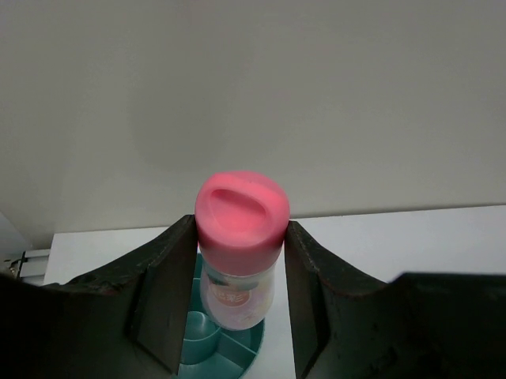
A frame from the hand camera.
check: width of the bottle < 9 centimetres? Yes
